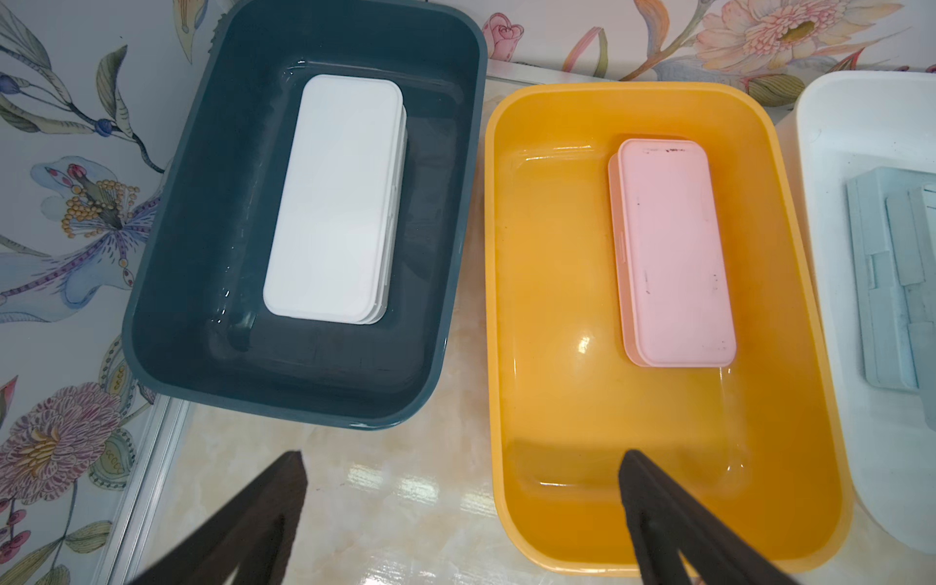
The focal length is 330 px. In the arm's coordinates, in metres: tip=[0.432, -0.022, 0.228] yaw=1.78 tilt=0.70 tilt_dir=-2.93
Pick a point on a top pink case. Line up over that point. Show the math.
Top pink case: at (677, 325)
Where the gripper would land: (464, 399)
Gap right in the picture ~ 0.183 m
Gap up in the picture ~ 0.059 m
Picture right, in the arm's axes = (cos(yaw), sin(yaw)) = (cos(1.78), sin(1.78)) = (-0.208, 0.978)
Picture up, in the arm's axes = (-sin(yaw), cos(yaw)) = (-0.978, -0.208)
Move = gap right * picture right + gap up * picture up = 0.183 * (-0.208, 0.978) + 0.059 * (-0.978, -0.208) = (-0.096, 0.167) m
Goal = tip + move = (0.432, -0.022) + (-0.096, 0.167) = (0.336, 0.145) m
Distance to move = sqrt((-0.096)**2 + 0.167**2) = 0.193 m
Lined up before moving (within 0.02 m)? 0.193 >= 0.02, so no
